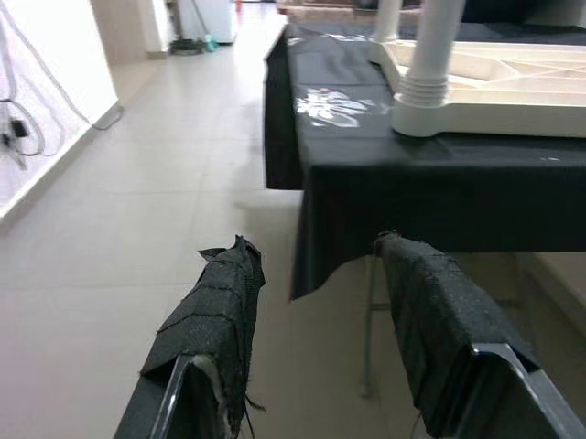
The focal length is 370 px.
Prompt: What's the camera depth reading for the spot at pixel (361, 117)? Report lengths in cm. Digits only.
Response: 43.9

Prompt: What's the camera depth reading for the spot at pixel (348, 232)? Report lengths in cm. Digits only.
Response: 35.2

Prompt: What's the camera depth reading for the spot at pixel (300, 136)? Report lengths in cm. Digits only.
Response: 40.2

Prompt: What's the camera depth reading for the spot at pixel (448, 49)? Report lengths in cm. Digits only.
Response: 35.0

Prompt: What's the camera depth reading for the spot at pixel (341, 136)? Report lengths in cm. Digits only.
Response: 39.0

